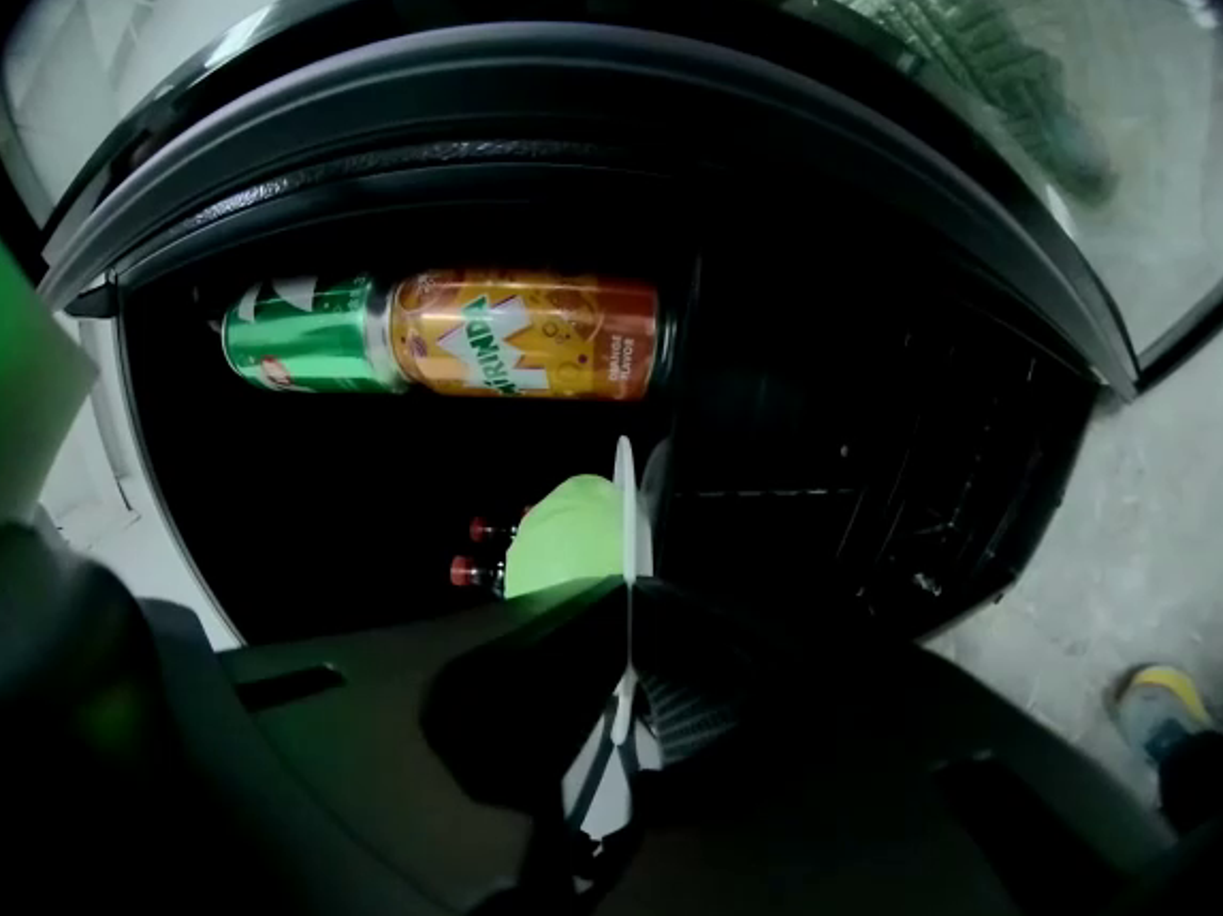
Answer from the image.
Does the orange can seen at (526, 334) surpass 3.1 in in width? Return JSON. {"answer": false}
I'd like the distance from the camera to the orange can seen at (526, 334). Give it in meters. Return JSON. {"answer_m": 0.10}
